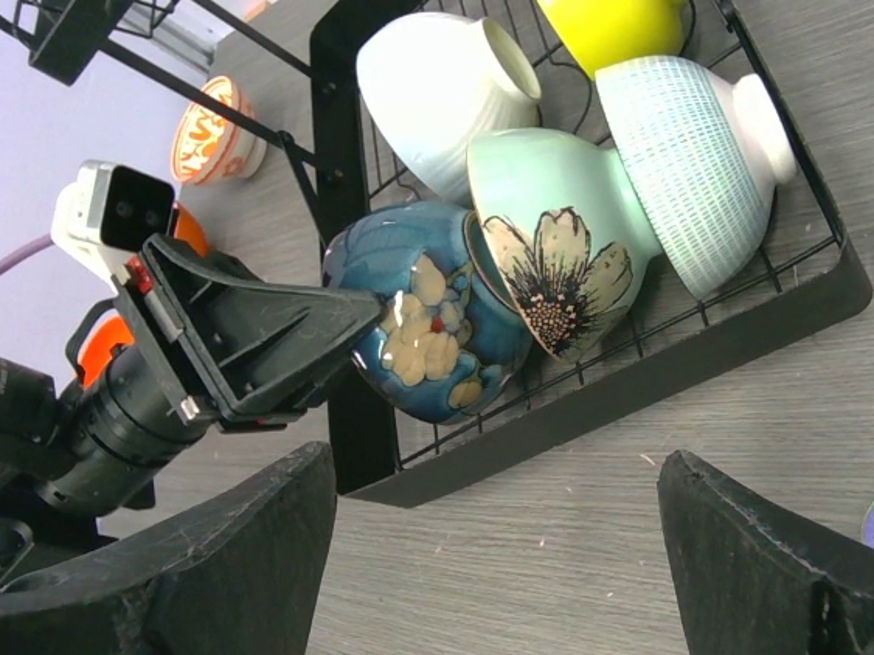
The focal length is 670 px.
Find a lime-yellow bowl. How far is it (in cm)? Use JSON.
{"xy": [610, 31], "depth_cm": 31.9}
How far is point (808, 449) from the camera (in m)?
0.296
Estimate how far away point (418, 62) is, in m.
0.355
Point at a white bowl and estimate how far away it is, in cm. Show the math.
Pixel: (697, 131)
Edge pixels: (665, 56), (750, 256)
Apparent span = sqrt((750 - 665)**2 + (256 - 56)**2) = 217 px
Physical span ~ 8.7 cm
Distance from the camera = focal length * physical span / apparent span = 670 * 8.7 / 217 = 26.9 cm
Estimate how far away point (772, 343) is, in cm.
29.1
